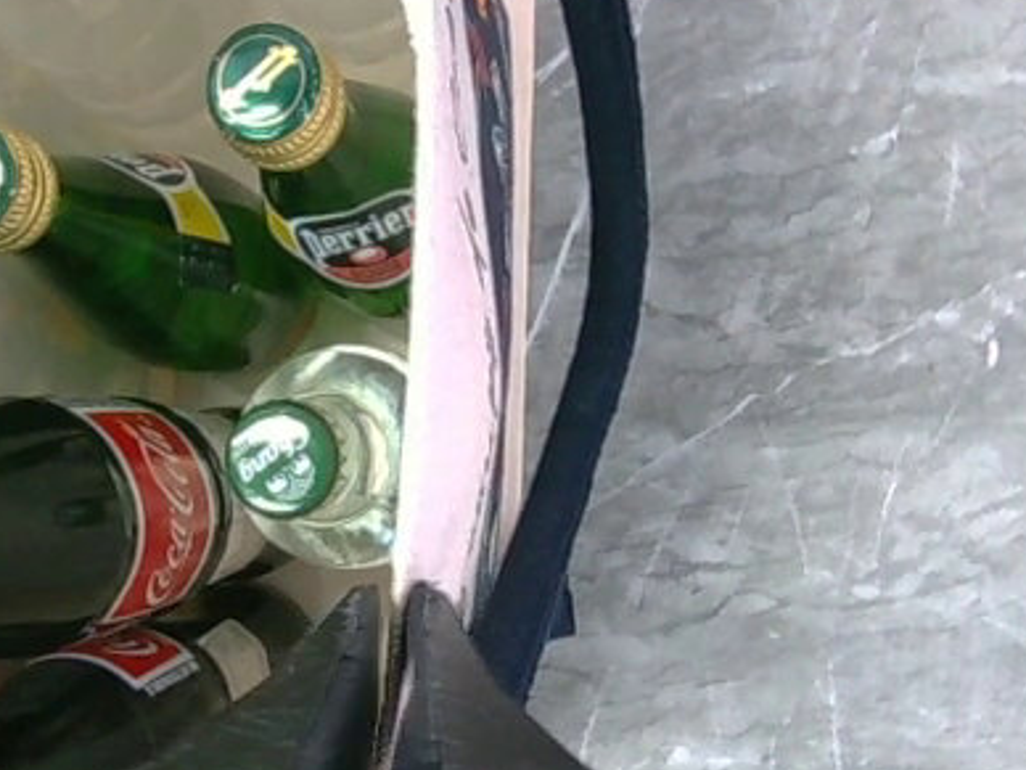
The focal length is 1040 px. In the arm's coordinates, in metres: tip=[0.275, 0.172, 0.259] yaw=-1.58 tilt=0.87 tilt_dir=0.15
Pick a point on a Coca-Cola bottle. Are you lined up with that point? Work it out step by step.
Coca-Cola bottle: at (1, 527)
Where the gripper would land if lowered vertically: (548, 517)
Gap right in the image ≈ -0.093 m
Gap up in the image ≈ 0.008 m
Image right, in the arm's axes = (cos(yaw), sin(yaw)) = (cos(-1.58), sin(-1.58)) = (-0.009, -1.000)
Image up, in the arm's axes = (-sin(yaw), cos(yaw)) = (1.000, -0.009)
Move = gap right · image right + gap up · image up = -0.093 · (-0.009, -1.000) + 0.008 · (1.000, -0.009) = (0.009, 0.093) m
Target = tip + move = (0.275, 0.172) + (0.009, 0.093) = (0.284, 0.265) m
Distance to move = √(0.009² + 0.093²) = 0.093 m
Lined up (within 0.02 m)? 0.093 ≥ 0.02, so no
